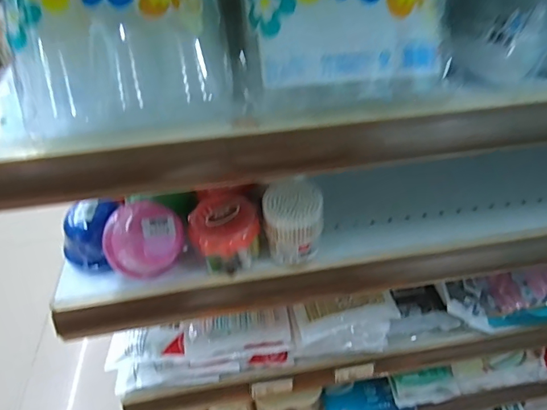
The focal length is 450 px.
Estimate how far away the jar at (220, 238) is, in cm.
49.1
